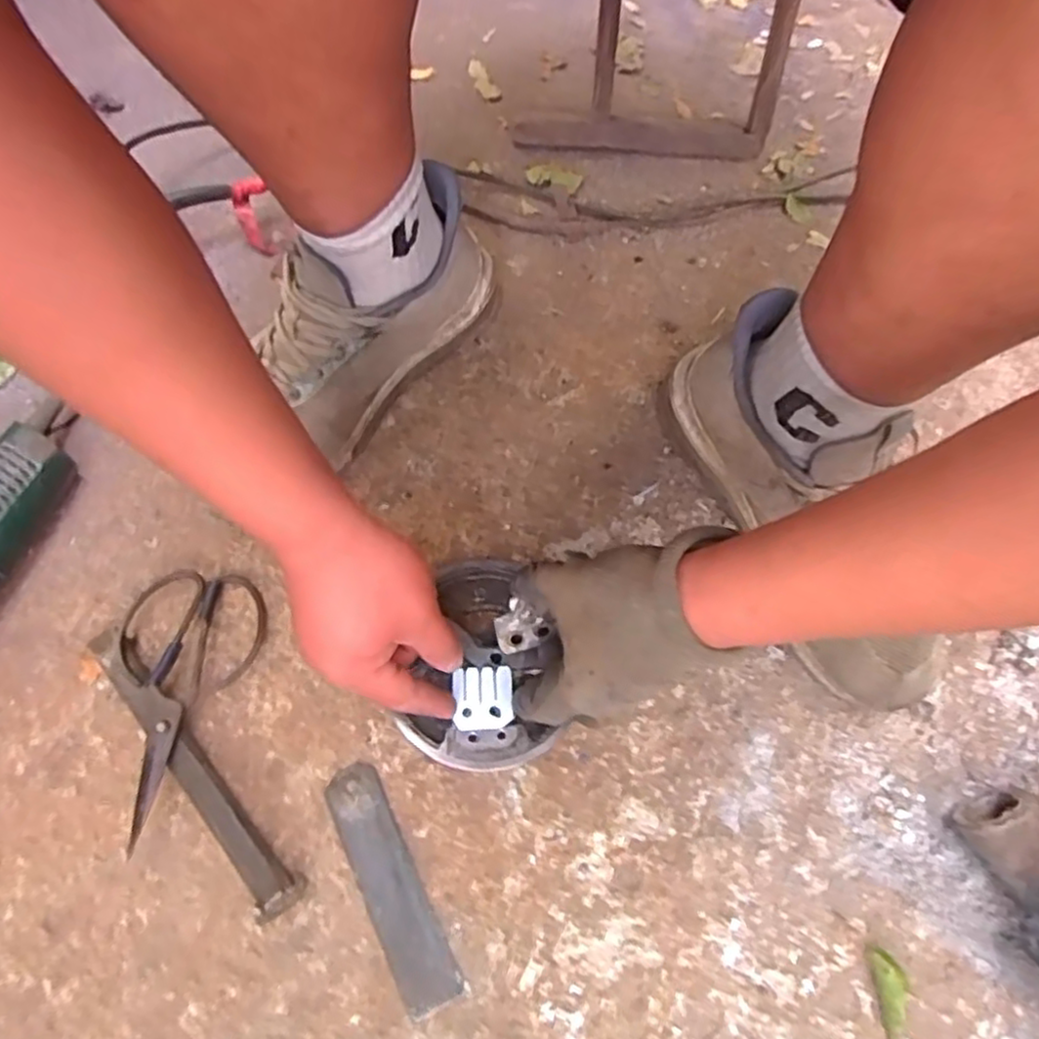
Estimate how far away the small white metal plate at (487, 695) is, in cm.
48.3
